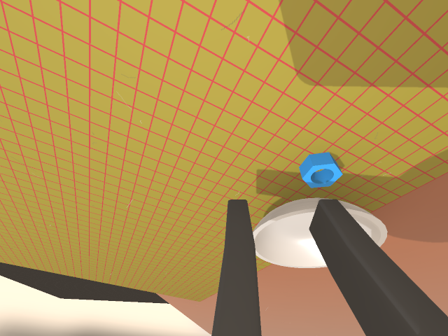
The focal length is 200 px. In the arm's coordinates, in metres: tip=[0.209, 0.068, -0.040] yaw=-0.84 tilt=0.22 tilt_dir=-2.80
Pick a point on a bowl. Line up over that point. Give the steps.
Bowl: at (296, 236)
Spot straight below the gripper: (273, 174)
Gap right in the picture ≈ 0.028 m
Gap up in the picture ≈ -0.060 m
Picture right, in the arm's axes = (cos(yaw), sin(yaw)) = (cos(-0.84), sin(-0.84)) = (0.667, -0.745)
Picture up, in the arm's axes = (-sin(yaw), cos(yaw)) = (0.745, 0.667)
Move = gap right × picture right + gap up × picture up = 0.028 × (0.667, -0.745) + (-0.060) × (0.745, 0.667) = (-0.026, -0.061) m
Goal = tip + move = (0.209, 0.068) + (-0.026, -0.061) = (0.183, 0.007) m
Distance to move = √((-0.026)² + (-0.061)²) = 0.066 m
Lined up already (within 0.02 m)? 0.066 ≥ 0.02, so no
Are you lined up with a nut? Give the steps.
Nut: at (322, 175)
Spot straight below the gripper: (273, 174)
Gap right in the picture ≈ 0.025 m
Gap up in the picture ≈ 0.005 m
Picture right, in the arm's axes = (cos(yaw), sin(yaw)) = (cos(-0.84), sin(-0.84)) = (0.667, -0.745)
Picture up, in the arm's axes = (-sin(yaw), cos(yaw)) = (0.745, 0.667)
Move = gap right × picture right + gap up × picture up = 0.025 × (0.667, -0.745) + 0.005 × (0.745, 0.667) = (0.020, -0.015) m
Goal = tip + move = (0.209, 0.068) + (0.020, -0.015) = (0.229, 0.053) m
Distance to move = √(0.020² + (-0.015)²) = 0.025 m
Lined up (within 0.02 m)? 0.025 ≥ 0.02, so no
